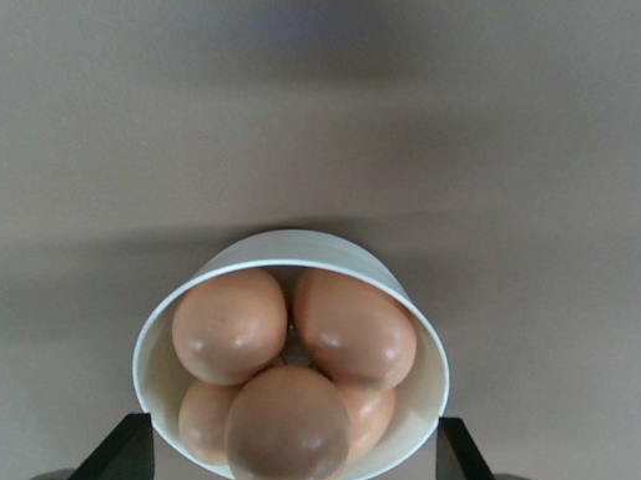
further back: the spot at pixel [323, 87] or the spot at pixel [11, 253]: The spot at pixel [11, 253].
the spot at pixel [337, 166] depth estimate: 188 mm.
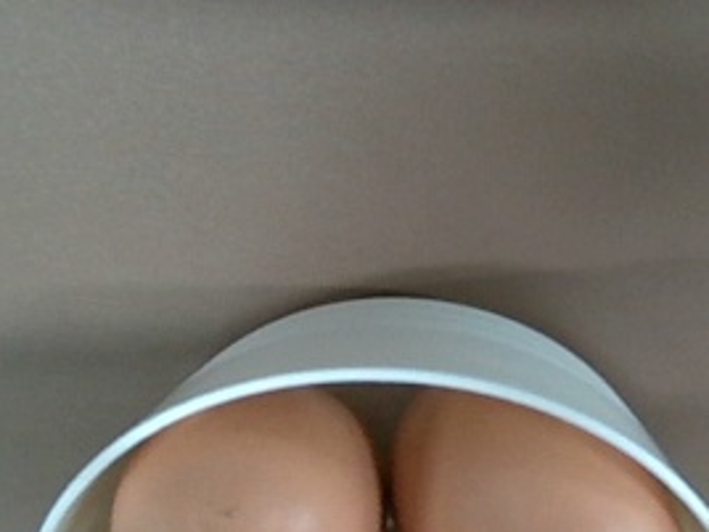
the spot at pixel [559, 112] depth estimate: 167 mm.
